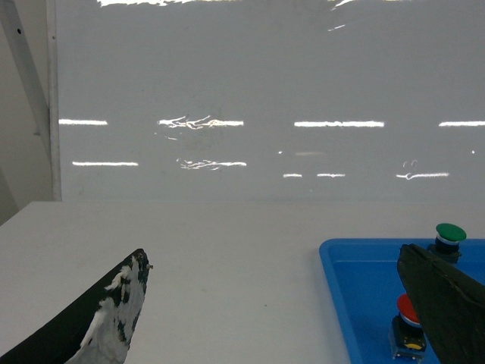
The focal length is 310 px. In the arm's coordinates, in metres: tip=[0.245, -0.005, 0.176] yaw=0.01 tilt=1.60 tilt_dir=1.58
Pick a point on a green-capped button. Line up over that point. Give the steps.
Green-capped button: pixel (449, 231)
Going straight down, the gripper lands: below the image
Gap right in the image ≈ 0.279 m
Gap up in the image ≈ 0.275 m
Image right, in the arm's axes = (cos(yaw), sin(yaw)) = (cos(0.01), sin(0.01)) = (1.000, 0.010)
Image up, in the arm's axes = (-sin(yaw), cos(yaw)) = (-0.010, 1.000)
Move = gap right × image right + gap up × image up = 0.279 × (1.000, 0.010) + 0.275 × (-0.010, 1.000) = (0.276, 0.278) m
Target = tip + move = (0.245, -0.005) + (0.276, 0.278) = (0.521, 0.273) m
Distance to move = √(0.276² + 0.278²) = 0.392 m
Lined up before moving (within 0.02 m)? 0.392 ≥ 0.02, so no
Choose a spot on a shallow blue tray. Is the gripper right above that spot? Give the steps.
Shallow blue tray: pixel (359, 265)
Going straight down, the gripper lands: below the image
Gap right in the image ≈ 0.167 m
Gap up in the image ≈ 0.286 m
Image right, in the arm's axes = (cos(yaw), sin(yaw)) = (cos(0.01), sin(0.01)) = (1.000, 0.010)
Image up, in the arm's axes = (-sin(yaw), cos(yaw)) = (-0.010, 1.000)
Move = gap right × image right + gap up × image up = 0.167 × (1.000, 0.010) + 0.286 × (-0.010, 1.000) = (0.164, 0.288) m
Target = tip + move = (0.245, -0.005) + (0.164, 0.288) = (0.409, 0.283) m
Distance to move = √(0.164² + 0.288²) = 0.331 m
Lined up (within 0.02 m)? 0.331 ≥ 0.02, so no
